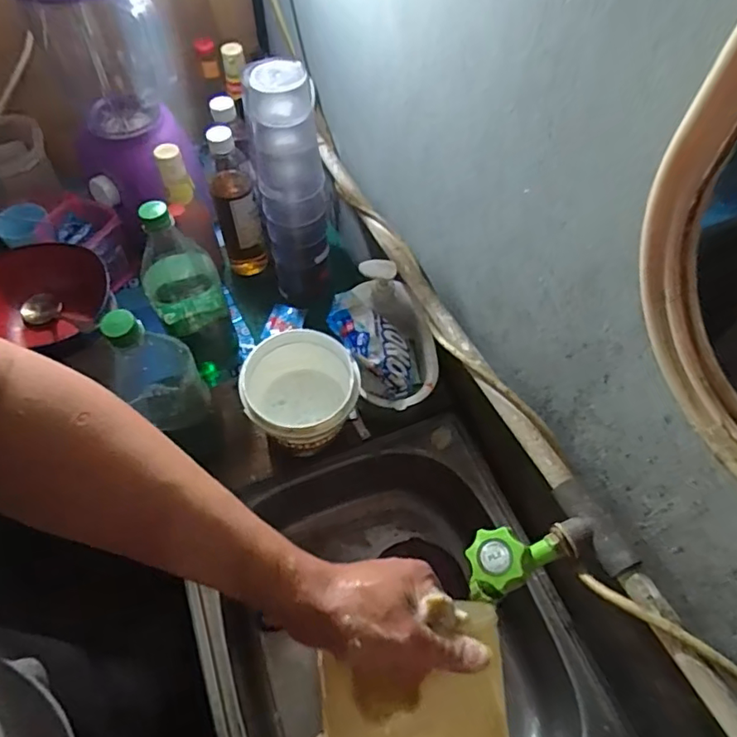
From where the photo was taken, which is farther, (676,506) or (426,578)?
(676,506)

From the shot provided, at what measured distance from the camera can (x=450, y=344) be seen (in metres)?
0.618

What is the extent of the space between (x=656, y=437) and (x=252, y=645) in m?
0.573

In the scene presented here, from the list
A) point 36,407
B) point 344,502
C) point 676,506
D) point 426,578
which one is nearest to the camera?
point 36,407

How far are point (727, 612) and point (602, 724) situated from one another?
23.0 cm

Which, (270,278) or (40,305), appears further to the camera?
(270,278)

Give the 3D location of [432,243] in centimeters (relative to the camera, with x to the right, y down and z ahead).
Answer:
(8.4, -16.2, 71.2)

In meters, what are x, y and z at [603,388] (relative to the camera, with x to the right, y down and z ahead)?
(0.206, 0.018, 0.480)

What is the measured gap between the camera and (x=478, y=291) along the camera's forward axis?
626mm

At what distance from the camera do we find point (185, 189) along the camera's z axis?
0.754 meters

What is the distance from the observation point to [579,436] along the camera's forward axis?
535 millimetres

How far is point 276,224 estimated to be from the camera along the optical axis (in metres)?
0.730

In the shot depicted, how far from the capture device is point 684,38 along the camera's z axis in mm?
321

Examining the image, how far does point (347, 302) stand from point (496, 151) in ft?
0.893

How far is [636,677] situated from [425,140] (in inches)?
24.72

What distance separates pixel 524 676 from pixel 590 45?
27.60 inches

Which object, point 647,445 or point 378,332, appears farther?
point 378,332

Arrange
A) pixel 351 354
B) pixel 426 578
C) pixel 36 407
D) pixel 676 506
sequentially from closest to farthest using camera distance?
pixel 36 407 → pixel 426 578 → pixel 676 506 → pixel 351 354

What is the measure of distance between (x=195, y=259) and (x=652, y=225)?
1.718ft

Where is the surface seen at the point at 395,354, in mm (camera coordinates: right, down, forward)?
(34, -19, 699)

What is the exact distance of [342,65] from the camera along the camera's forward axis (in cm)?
73.1

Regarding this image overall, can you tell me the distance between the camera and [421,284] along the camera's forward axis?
66.9 cm

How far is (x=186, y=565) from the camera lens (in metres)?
0.358
